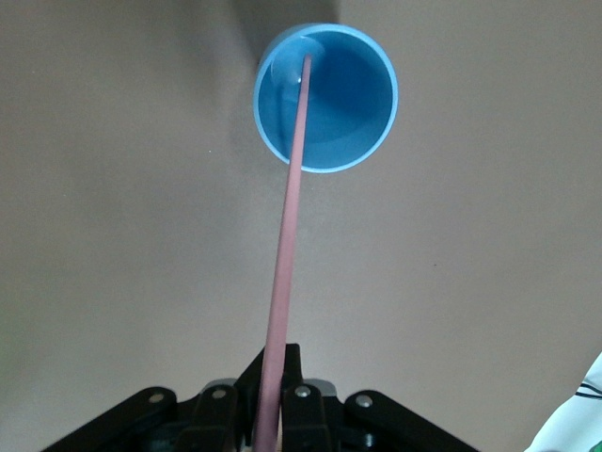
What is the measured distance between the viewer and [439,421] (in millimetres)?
610

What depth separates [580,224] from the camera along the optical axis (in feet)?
1.326

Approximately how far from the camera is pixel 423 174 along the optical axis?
1.119 ft

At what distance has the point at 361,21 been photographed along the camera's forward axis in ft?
0.864

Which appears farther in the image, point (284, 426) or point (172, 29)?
point (172, 29)

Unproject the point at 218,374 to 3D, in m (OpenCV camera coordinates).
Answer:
(-0.108, 0.188, 0.464)

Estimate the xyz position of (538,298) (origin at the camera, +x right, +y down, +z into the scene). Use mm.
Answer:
(305, 92, 467)

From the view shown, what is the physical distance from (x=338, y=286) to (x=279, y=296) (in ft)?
0.882

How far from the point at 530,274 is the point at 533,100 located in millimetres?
221

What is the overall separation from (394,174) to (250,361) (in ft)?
0.954

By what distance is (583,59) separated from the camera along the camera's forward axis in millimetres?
301

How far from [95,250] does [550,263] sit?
0.500 meters

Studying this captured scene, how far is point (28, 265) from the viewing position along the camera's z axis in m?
0.339

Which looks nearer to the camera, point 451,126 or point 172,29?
point 172,29

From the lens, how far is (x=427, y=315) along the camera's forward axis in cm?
45.5

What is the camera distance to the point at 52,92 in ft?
0.861

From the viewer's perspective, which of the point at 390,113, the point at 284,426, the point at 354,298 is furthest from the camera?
the point at 354,298
